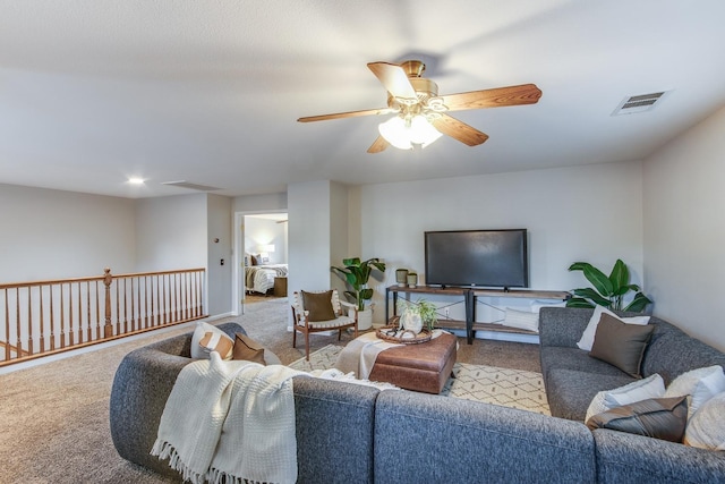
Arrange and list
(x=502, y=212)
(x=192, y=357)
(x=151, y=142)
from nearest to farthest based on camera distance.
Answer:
1. (x=192, y=357)
2. (x=151, y=142)
3. (x=502, y=212)

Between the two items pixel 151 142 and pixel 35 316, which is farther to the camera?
pixel 35 316

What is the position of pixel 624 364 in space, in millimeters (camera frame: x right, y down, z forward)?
(1870, 873, 2436)

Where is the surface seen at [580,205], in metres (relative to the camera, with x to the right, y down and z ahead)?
(2.82, -0.47, 4.42)

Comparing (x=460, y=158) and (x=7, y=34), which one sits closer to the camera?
(x=7, y=34)

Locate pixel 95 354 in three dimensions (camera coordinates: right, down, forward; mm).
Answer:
(-3403, 1430, 4355)

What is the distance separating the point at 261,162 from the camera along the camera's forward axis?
4.04 meters

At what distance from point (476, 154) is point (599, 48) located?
6.80 feet

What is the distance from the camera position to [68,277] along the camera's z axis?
19.9ft

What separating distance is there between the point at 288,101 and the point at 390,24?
3.37 feet

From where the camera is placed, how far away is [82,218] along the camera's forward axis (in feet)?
20.4

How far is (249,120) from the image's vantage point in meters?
2.71

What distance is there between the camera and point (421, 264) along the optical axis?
17.3ft

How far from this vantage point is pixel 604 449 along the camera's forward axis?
3.53 feet

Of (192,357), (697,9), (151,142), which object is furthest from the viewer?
(151,142)

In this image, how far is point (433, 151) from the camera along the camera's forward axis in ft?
12.1

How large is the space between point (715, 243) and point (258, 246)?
10.3 metres

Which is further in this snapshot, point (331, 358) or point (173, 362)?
point (331, 358)

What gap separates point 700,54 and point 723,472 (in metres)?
2.02

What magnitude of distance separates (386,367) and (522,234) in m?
2.73

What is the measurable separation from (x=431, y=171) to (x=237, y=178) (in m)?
2.76

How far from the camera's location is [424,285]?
522 cm

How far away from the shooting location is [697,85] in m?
2.16
